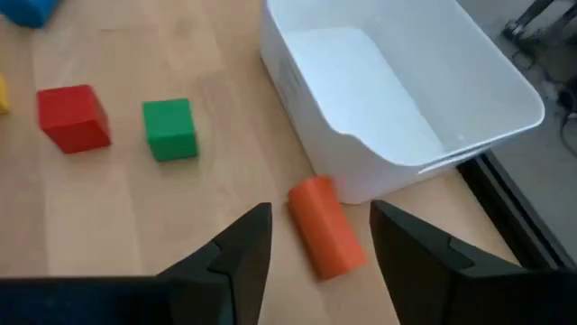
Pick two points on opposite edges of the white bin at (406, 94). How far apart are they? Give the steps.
Real size ≈ 14.9 cm
Edge pixels: (291, 116), (476, 26)
Size in pixels = sqrt((476 - 291)^2 + (116 - 26)^2) = 206 px
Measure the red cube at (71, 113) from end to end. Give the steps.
Real size ≈ 4.1 cm
Edge pixels: (67, 87), (78, 151)
Size in pixels = sqrt((78 - 67)^2 + (151 - 87)^2) = 65 px
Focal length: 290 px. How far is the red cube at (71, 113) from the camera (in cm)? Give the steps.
Distance = focal length * real size / size in pixels = 290 * 4.1 / 65 = 18.3 cm
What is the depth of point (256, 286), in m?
0.086
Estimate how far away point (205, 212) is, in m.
0.193
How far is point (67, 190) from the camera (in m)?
0.182
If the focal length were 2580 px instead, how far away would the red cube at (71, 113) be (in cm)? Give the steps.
Distance = focal length * real size / size in pixels = 2580 * 4.1 / 65 = 162.7 cm
